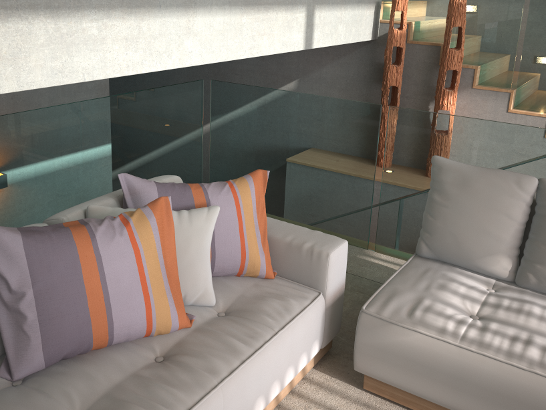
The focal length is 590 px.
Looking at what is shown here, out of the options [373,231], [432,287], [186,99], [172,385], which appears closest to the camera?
[172,385]

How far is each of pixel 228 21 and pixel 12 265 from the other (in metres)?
2.16

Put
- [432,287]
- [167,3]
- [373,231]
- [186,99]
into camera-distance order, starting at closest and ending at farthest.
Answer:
[432,287]
[167,3]
[186,99]
[373,231]

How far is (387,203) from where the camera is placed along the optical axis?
3.83m

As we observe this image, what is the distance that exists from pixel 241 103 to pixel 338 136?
0.79m

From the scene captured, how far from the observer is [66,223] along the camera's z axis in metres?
2.13

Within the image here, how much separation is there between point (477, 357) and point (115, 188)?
94.6 inches

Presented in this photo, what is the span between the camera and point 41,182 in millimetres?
3263

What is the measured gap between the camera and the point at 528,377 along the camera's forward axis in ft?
7.24

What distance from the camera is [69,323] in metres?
1.99

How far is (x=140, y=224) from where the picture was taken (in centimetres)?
217

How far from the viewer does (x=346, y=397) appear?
2.61m

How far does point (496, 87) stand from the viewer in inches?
206

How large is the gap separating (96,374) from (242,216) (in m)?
0.91

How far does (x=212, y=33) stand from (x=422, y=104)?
2.79m

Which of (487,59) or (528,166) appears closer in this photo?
(528,166)

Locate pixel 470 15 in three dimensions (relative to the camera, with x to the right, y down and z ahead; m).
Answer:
(1.76, -1.68, 5.21)

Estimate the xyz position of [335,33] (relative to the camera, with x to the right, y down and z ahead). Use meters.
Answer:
(0.52, -1.42, 4.81)

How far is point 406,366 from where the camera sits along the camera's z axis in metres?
2.45

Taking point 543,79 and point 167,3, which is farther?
point 543,79

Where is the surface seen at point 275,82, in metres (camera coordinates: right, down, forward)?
(0.02, -1.33, 6.36)

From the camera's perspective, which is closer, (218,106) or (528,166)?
(528,166)

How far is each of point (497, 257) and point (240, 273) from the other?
118 centimetres
